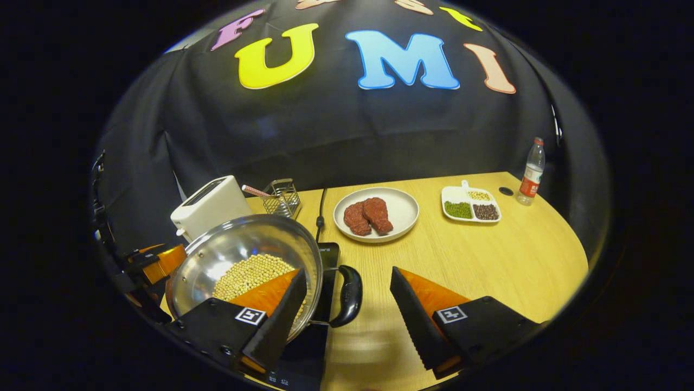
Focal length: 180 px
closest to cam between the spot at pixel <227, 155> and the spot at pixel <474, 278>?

the spot at pixel <474, 278>

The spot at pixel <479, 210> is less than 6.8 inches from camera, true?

no

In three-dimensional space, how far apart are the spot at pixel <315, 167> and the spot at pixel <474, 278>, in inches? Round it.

about 23 inches

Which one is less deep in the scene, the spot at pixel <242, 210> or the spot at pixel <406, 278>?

the spot at pixel <406, 278>

